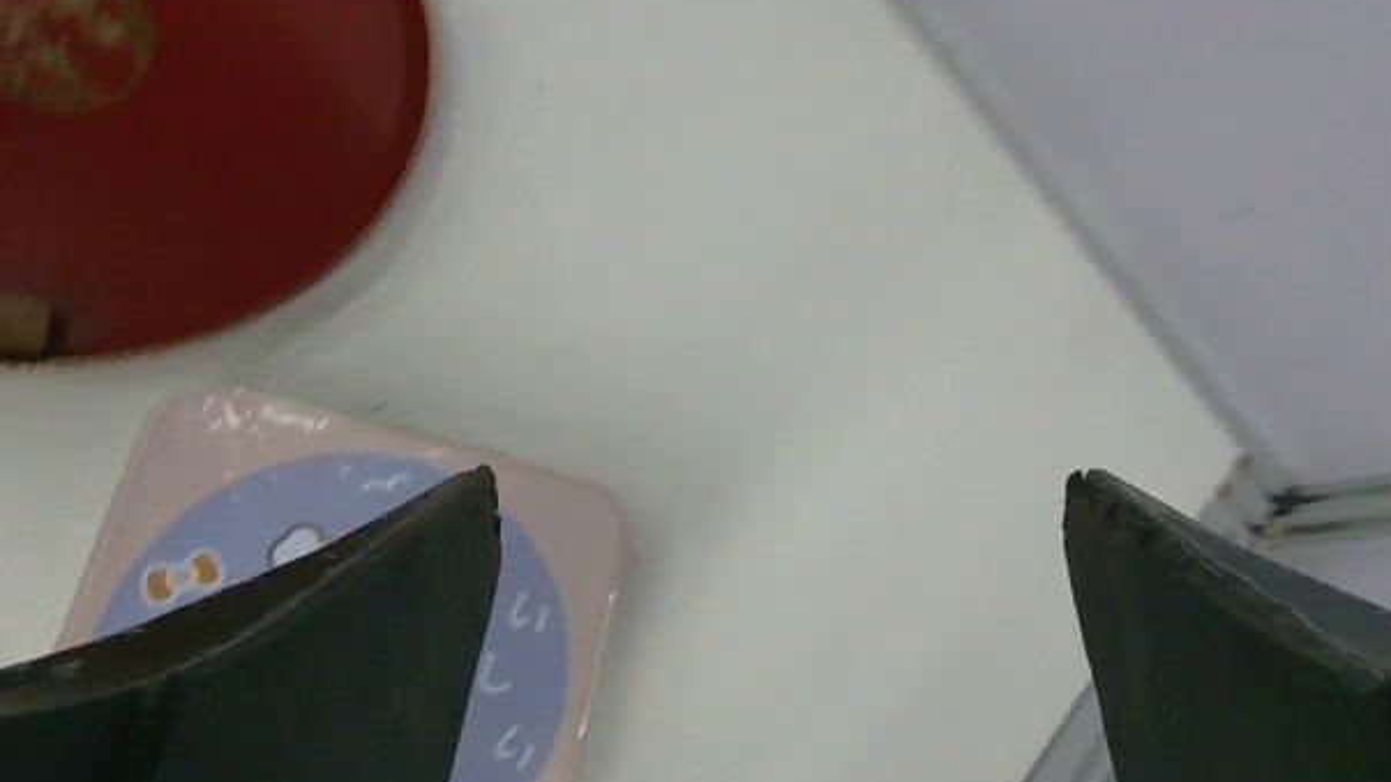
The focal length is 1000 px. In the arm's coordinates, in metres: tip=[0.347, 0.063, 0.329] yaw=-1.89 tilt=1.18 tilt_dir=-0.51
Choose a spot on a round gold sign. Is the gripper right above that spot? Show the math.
Round gold sign: at (49, 28)
Going straight down, the gripper lands at: (477, 581)
Offset right in the picture ≈ -0.193 m
Offset up in the picture ≈ 0.223 m
Picture right, in the arm's axes = (cos(yaw), sin(yaw)) = (cos(-1.89), sin(-1.89)) = (-0.314, -0.949)
Picture up, in the arm's axes = (-sin(yaw), cos(yaw)) = (0.949, -0.314)
Move = offset right × picture right + offset up × picture up = -0.193 × (-0.314, -0.949) + 0.223 × (0.949, -0.314) = (0.272, 0.113) m
Target = tip + move = (0.347, 0.063) + (0.272, 0.113) = (0.619, 0.176) m
Distance to move = √(0.272² + 0.113²) = 0.295 m
Lined up (within 0.02 m)? 0.295 ≥ 0.02, so no
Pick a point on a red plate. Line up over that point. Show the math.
Red plate: at (123, 68)
Going straight down, the gripper lands at: (477, 581)
Offset right in the picture ≈ -0.165 m
Offset up in the picture ≈ 0.212 m
Picture right, in the arm's axes = (cos(yaw), sin(yaw)) = (cos(-1.89), sin(-1.89)) = (-0.314, -0.949)
Picture up, in the arm's axes = (-sin(yaw), cos(yaw)) = (0.949, -0.314)
Move = offset right × picture right + offset up × picture up = -0.165 × (-0.314, -0.949) + 0.212 × (0.949, -0.314) = (0.253, 0.090) m
Target = tip + move = (0.347, 0.063) + (0.253, 0.090) = (0.600, 0.153) m
Distance to move = √(0.253² + 0.090²) = 0.269 m
Lined up already (within 0.02 m)? 0.269 ≥ 0.02, so no
